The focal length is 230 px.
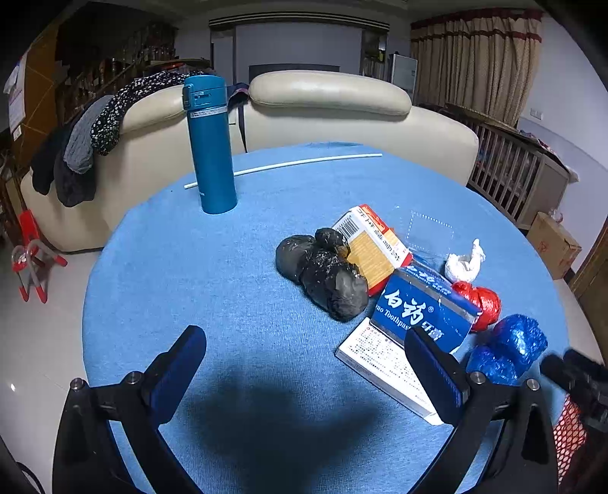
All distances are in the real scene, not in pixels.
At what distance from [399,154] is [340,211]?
1.655ft

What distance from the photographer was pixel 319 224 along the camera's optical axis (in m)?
0.345

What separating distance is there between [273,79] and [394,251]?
25.03 inches

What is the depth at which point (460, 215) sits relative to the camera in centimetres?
40.4

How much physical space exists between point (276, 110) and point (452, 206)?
557 millimetres

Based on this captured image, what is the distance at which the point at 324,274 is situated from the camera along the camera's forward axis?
20.7cm

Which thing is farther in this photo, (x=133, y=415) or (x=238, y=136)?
(x=238, y=136)

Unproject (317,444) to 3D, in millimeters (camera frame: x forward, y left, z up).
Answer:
(138, -11, -140)

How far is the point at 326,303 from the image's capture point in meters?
0.216

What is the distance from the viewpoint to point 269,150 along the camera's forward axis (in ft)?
2.019

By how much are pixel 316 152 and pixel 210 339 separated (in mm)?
580

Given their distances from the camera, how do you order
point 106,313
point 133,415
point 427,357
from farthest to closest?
point 106,313 → point 427,357 → point 133,415

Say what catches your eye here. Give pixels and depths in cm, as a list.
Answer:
- thin white stick [304, 161]: 54.8 cm
- orange box [374, 247]: 21.4 cm

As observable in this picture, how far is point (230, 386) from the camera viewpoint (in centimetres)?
17.0

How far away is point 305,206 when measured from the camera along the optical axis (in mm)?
384

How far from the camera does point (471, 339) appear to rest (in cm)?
20.1

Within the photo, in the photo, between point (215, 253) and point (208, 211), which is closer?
point (215, 253)

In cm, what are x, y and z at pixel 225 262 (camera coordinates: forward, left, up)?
(28.0, 9.7, -0.2)
